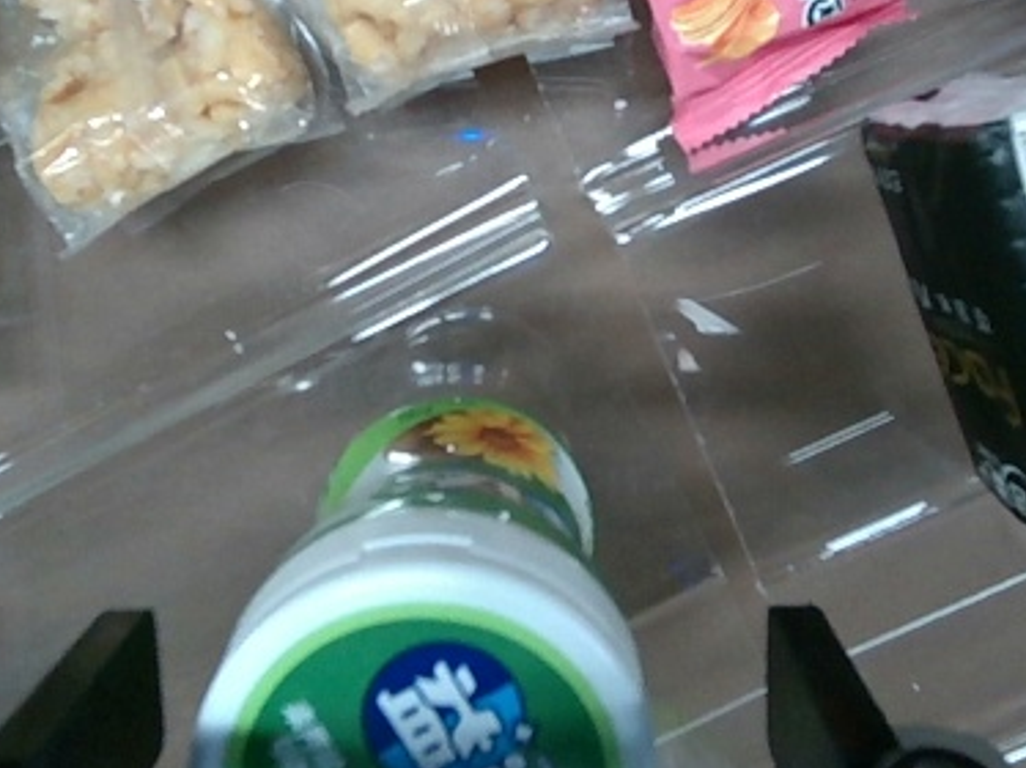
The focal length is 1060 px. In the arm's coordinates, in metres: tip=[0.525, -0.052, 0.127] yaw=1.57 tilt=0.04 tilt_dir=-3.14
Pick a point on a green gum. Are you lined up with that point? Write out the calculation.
Green gum: pixel (429, 725)
Where the gripper would land: (472, 619)
Gap right in the picture ~ -0.003 m
Gap up in the picture ~ 0.003 m
Picture right, in the arm's axes = (cos(yaw), sin(yaw)) = (cos(1.57), sin(1.57)) = (0.001, 1.000)
Picture up, in the arm's axes = (-sin(yaw), cos(yaw)) = (-1.000, 0.001)
Move = gap right * picture right + gap up * picture up = -0.003 * (0.001, 1.000) + 0.003 * (-1.000, 0.001) = (-0.003, -0.003) m
Target = tip + move = (0.525, -0.052) + (-0.003, -0.003) = (0.522, -0.055) m
Distance to move = sqrt((-0.003)**2 + (-0.003)**2) = 0.004 m
Lined up (within 0.02 m)? 0.004 < 0.02, so yes
